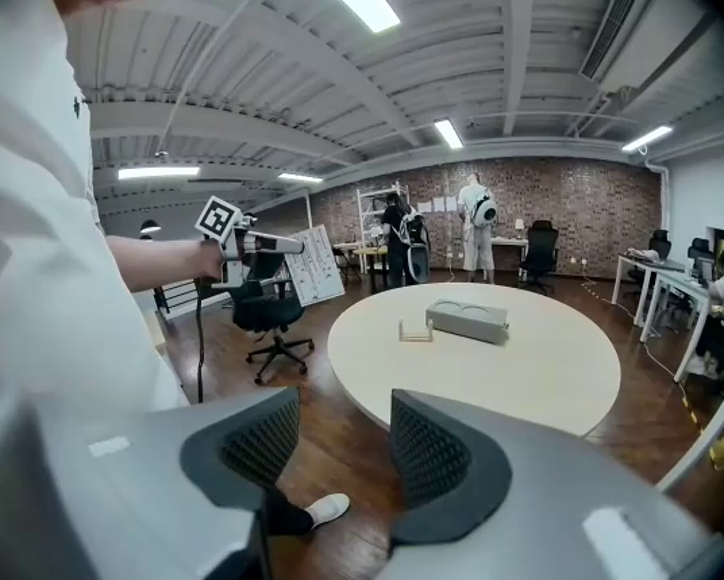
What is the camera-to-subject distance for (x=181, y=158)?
2.436m

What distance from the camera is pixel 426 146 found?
3.428 metres

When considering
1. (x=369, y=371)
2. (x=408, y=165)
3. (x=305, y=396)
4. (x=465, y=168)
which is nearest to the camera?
(x=369, y=371)

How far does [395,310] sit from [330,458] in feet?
2.603

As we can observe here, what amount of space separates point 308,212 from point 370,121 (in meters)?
2.996

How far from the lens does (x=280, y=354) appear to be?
1.714 m

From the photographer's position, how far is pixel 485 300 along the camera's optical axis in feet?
2.669

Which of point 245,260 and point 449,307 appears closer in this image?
point 245,260

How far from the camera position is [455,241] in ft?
12.660

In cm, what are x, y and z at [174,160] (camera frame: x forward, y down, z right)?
(238.3, -231.2, -322.8)

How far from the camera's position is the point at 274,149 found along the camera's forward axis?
318.9cm

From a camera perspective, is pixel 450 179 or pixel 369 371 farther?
pixel 450 179

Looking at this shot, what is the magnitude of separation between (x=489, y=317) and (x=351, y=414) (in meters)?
0.950

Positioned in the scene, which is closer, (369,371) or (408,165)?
(369,371)

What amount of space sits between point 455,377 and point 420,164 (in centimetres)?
441.5

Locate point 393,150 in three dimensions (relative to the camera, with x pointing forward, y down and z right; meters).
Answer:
(4.047, -3.094, 0.748)

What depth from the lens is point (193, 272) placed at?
29.3cm

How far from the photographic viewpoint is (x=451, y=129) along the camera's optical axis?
2032mm

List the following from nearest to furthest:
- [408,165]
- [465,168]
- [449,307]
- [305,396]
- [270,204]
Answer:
[449,307] → [305,396] → [465,168] → [408,165] → [270,204]

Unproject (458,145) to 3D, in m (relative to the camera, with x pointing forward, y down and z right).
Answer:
(2.521, -2.113, 1.451)

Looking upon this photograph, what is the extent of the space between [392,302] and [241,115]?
3.023m

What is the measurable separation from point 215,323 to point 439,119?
3944mm

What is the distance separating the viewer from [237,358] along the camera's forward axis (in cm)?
166.1
